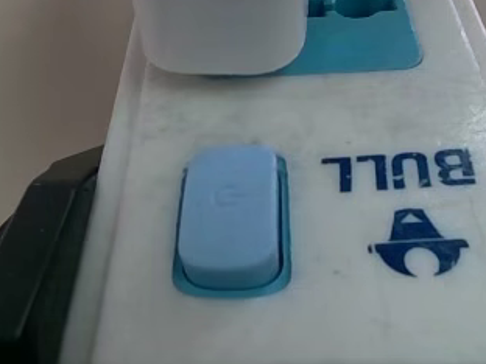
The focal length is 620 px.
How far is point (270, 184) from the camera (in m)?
0.068
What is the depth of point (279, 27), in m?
0.078
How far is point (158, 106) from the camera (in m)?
0.082
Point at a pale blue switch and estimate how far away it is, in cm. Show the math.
Location: (229, 249)
Opposite edges: (179, 217), (278, 217)
Size in the image = 278 − 179 = 99 px
Actual size ≈ 1.0 cm
Distance from the camera = focal length × actual size / size in the image = 620 × 1.0 / 99 = 6.3 cm
